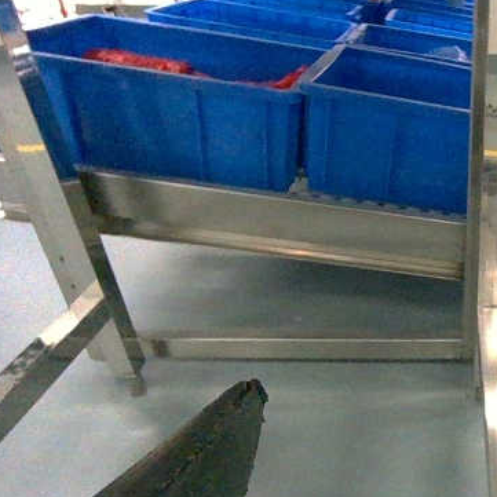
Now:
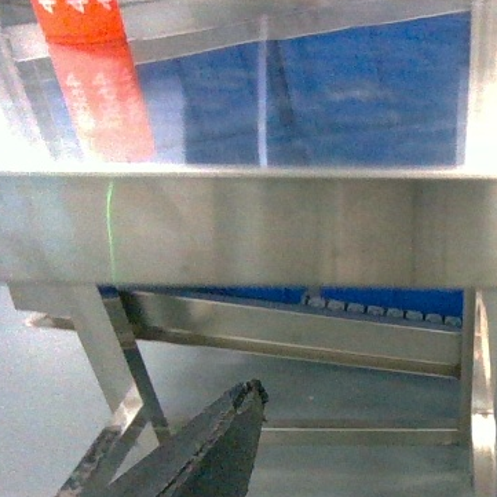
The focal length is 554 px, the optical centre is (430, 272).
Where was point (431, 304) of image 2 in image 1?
[433, 201]
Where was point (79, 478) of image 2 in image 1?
[24, 364]
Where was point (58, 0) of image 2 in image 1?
out of view
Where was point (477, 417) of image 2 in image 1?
[484, 314]
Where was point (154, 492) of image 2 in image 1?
on the gripper
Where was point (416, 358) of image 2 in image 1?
[415, 256]
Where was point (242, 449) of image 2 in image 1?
on the gripper
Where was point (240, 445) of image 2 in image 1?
on the gripper
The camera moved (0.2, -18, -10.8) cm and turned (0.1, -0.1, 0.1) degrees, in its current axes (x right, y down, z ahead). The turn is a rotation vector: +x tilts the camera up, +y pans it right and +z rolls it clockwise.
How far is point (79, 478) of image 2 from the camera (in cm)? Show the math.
Match in image 1: (24, 364)
Lens distortion: small
Without the rotation = (24, 364) rotated by (-0.1, 0.1, -0.1) degrees = (26, 366)
Disparity in y = 366 − 478 = -112 px
Pixels from centre = 366 − 272 = 94 px
Depth = (focal length × move down − pixels from centre × move ahead) ÷ disparity = (554 × (-18) − 94 × (-10.8)) ÷ (-112) = (-9972 − (-1015.2)) ÷ (-112) = -8956.8 ÷ (-112) = 80.0 cm
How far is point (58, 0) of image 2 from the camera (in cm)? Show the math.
Match in image 1: out of view, so can't triangulate
Depth by eye ≈ 36.8 cm
